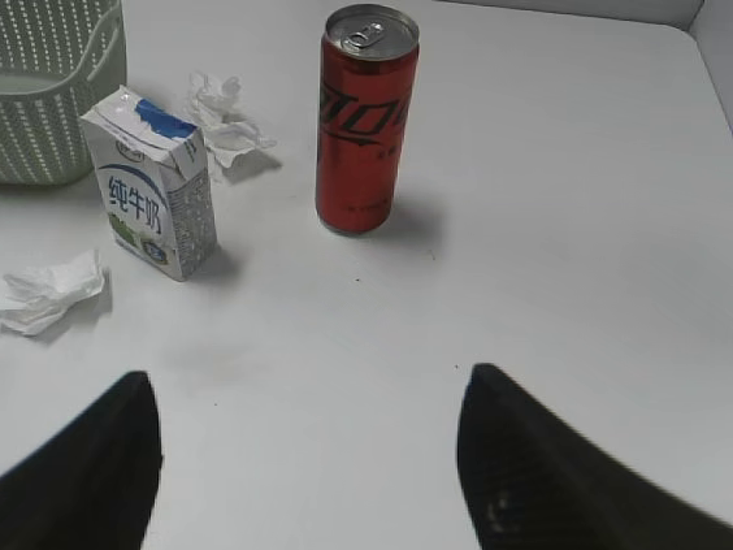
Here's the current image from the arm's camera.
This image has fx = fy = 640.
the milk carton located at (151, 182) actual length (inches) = 4.7
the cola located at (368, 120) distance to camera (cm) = 37.8
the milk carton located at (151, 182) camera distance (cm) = 36.9
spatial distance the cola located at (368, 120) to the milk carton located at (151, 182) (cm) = 13.2
